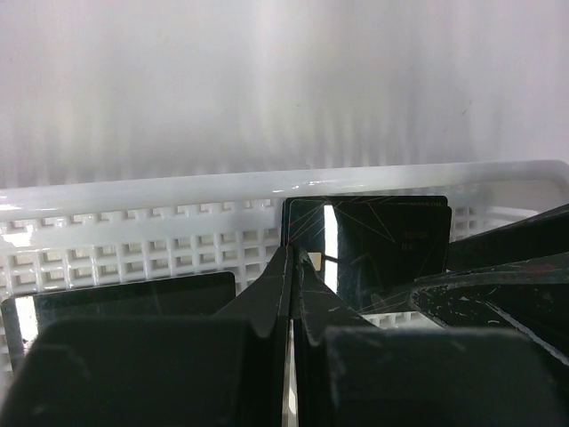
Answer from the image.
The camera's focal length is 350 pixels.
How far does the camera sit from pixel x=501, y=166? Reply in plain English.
From the viewpoint of this photo, pixel x=501, y=166 is 14.1 cm away.
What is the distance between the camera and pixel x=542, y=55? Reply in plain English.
Looking through the camera, pixel x=542, y=55 is about 19.4 cm away.
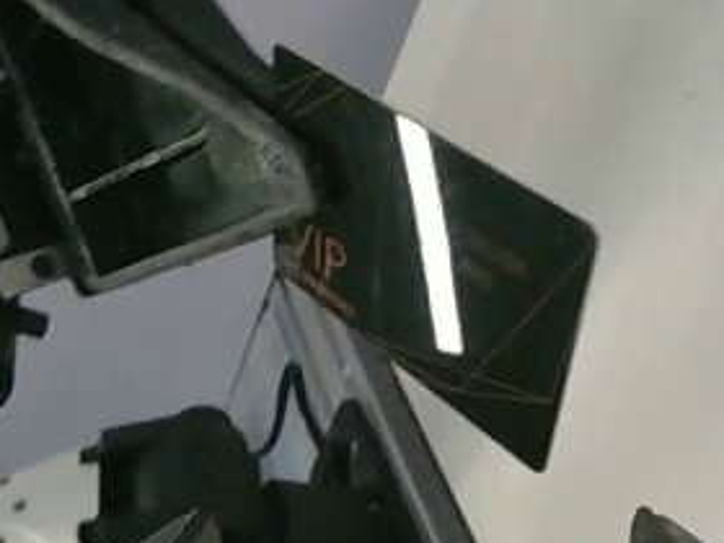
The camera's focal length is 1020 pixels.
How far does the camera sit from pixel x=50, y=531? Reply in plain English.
From the viewpoint of this photo, pixel x=50, y=531 is 46.1 cm away.
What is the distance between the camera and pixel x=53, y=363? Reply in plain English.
Looking through the camera, pixel x=53, y=363 is about 80.6 cm away.
